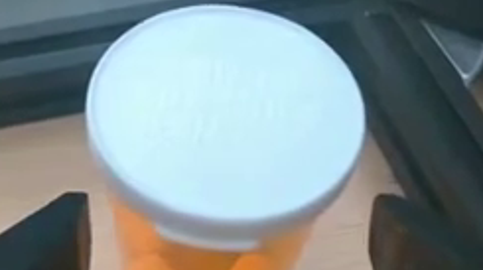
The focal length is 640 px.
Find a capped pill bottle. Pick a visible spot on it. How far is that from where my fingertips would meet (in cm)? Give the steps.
Where the fingertips would meet: at (235, 233), depth ≈ 10.9 cm
Capped pill bottle: at (225, 174), depth ≈ 10.1 cm
Forward = object depth - fingertip depth = 10.1 - 10.9 = -0.8 cm
Right of the fingertips ≈ -0.2 cm
Down from the fingertips ≈ -1.1 cm
Total distance = √(forward² + right² + down²) = √((-0.8)² + (-0.2)² + (-1.1)²) = 1.4 cm
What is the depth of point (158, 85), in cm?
11.1
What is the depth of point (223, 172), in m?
0.101
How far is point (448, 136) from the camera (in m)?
0.160
